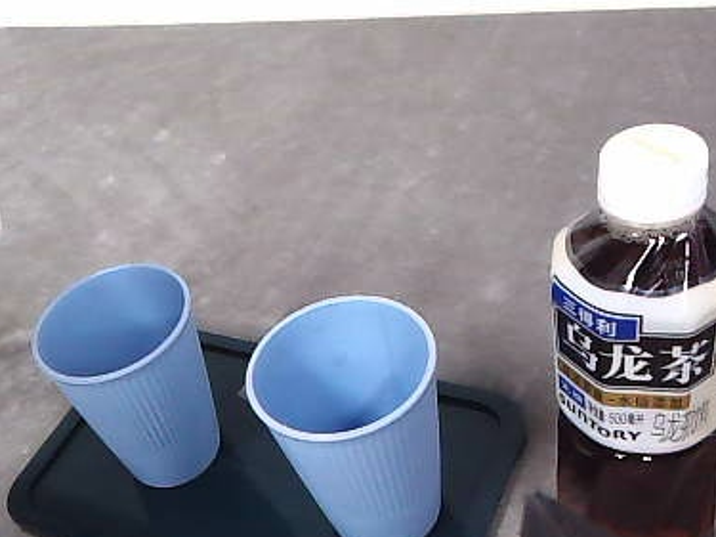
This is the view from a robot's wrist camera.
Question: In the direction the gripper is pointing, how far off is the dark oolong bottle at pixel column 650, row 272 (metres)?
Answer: 0.150 metres

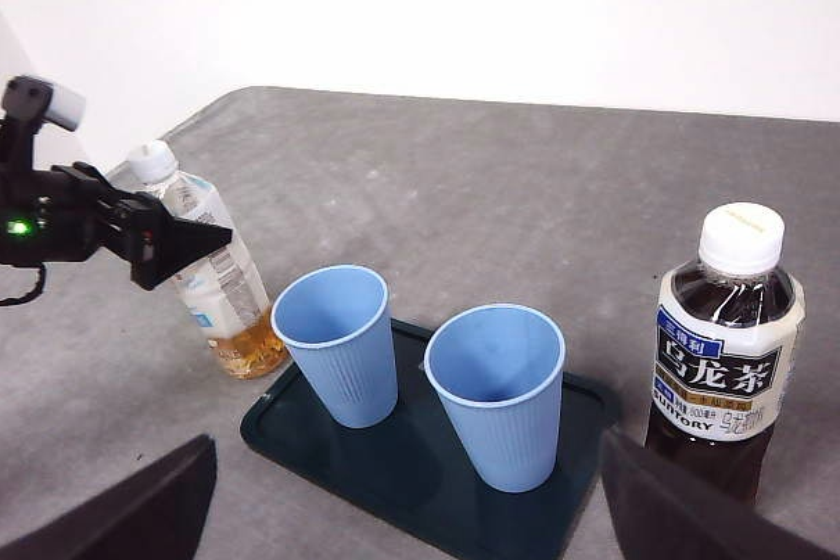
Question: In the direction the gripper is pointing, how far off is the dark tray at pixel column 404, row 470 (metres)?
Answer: 0.268 metres

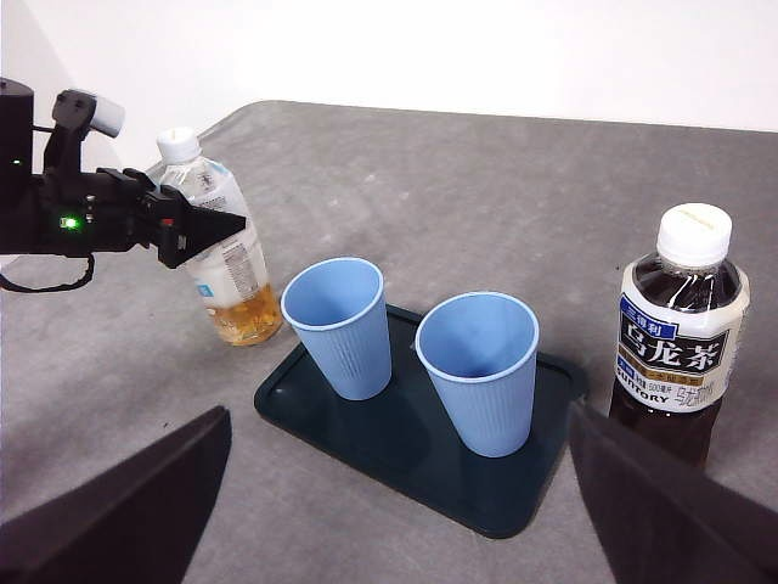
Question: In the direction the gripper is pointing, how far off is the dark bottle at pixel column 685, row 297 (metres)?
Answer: 0.143 metres

